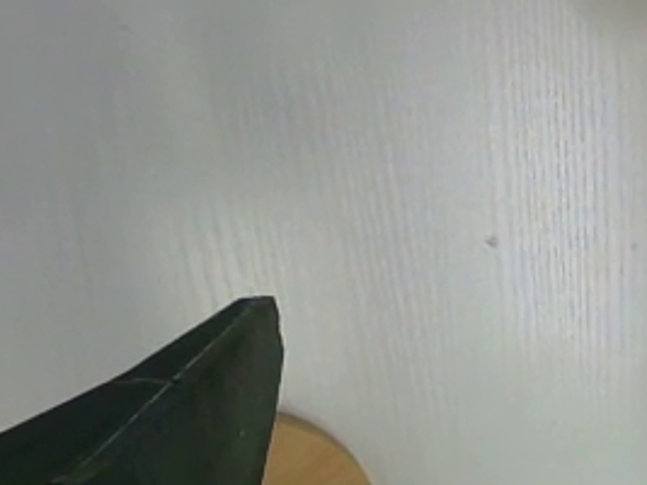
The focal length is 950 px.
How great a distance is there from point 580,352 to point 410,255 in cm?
8.5

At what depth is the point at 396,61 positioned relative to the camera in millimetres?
334

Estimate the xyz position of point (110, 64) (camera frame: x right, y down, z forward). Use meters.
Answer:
(-0.067, -0.057, 0.316)

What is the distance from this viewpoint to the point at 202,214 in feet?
1.087

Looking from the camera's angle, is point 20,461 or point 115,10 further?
point 115,10

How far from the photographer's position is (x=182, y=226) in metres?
0.331

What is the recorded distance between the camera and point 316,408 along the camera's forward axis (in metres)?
0.355

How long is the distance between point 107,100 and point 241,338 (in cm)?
20.3

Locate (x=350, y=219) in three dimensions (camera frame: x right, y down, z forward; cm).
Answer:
(1.0, -0.8, 34.2)

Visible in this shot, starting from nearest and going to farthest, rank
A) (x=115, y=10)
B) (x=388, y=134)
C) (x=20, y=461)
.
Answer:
(x=20, y=461)
(x=115, y=10)
(x=388, y=134)

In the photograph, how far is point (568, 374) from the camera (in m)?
0.375

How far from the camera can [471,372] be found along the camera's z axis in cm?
36.5

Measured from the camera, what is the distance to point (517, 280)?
36.1 cm

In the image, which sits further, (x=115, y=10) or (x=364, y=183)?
(x=364, y=183)

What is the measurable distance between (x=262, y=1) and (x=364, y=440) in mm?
164

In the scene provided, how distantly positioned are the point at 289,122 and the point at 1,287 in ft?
0.351

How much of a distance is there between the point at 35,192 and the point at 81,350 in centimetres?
5.5

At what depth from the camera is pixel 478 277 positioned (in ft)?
1.173

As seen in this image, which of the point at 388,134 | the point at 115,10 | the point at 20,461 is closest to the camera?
the point at 20,461

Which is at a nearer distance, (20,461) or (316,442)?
(20,461)

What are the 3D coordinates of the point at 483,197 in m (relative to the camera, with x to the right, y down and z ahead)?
(0.060, -0.017, 0.351)

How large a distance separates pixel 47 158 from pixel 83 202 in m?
0.018

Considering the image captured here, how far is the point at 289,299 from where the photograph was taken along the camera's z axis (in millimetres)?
344
